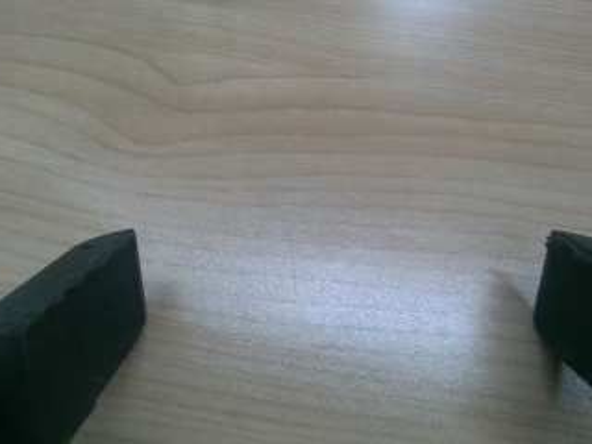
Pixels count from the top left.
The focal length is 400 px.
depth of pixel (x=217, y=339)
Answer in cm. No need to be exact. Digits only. 10
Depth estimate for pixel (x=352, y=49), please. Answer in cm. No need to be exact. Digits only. 14
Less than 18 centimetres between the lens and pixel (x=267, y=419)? Yep
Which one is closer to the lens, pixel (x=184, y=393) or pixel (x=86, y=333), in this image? pixel (x=86, y=333)
